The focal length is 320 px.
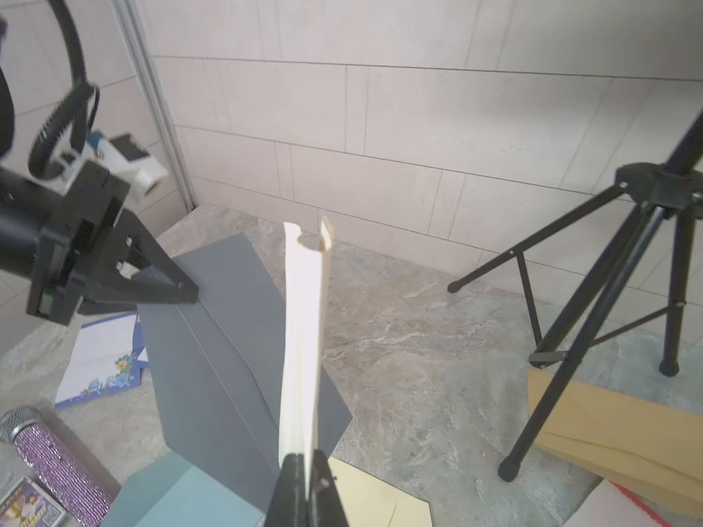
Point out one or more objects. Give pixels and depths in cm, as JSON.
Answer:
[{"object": "stand", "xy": [672, 186], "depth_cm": 32.9}]

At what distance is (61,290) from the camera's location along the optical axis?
183 millimetres

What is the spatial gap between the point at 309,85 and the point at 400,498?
60.0 centimetres

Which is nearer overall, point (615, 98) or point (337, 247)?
point (615, 98)

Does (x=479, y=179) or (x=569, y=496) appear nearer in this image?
(x=569, y=496)

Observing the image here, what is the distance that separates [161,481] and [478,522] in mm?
384

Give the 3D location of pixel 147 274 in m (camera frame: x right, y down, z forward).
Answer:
(-0.157, 0.008, 0.225)

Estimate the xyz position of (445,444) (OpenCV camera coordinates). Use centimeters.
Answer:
(12.1, 22.5, 43.9)

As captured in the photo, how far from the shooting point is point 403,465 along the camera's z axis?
0.416 meters

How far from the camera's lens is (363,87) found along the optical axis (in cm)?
54.1

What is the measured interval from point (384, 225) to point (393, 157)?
131 mm

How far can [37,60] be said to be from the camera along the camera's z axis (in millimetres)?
495

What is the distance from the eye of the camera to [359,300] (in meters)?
0.617

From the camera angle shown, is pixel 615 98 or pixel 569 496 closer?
pixel 569 496

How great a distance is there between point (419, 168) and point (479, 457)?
41.5 cm

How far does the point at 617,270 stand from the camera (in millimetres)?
351

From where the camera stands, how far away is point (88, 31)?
1.819ft

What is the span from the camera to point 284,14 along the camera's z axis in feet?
1.706
